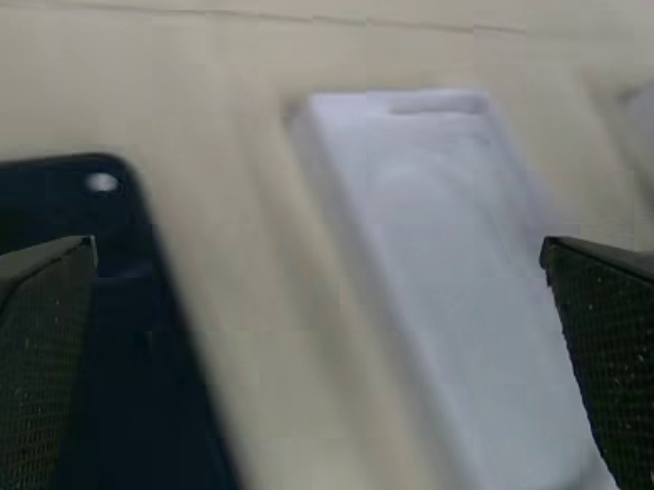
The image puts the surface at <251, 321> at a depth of 20.8 centimeters.
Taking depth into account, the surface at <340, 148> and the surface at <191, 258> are 7.7 centimeters apart.
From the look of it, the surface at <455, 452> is 21.4 centimeters from the camera.
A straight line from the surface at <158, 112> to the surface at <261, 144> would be 4.0 centimeters long.
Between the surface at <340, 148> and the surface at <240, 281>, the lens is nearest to the surface at <240, 281>.
